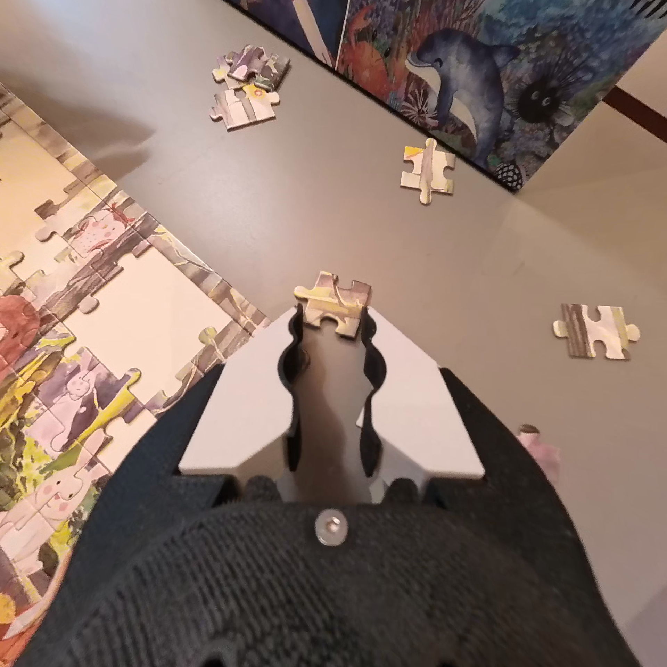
Need the farther of the spot at pixel (x=31, y=232) and the spot at pixel (x=423, y=446) from the camera.
spot at pixel (x=31, y=232)
Which is at less depth: the spot at pixel (x=619, y=650) or the box near (x=466, y=83)?
spot at pixel (x=619, y=650)
Estimate how far from the lens the spot at pixel (x=150, y=413) is. In cm, please. No need to be exact. Leave out the unit.
14
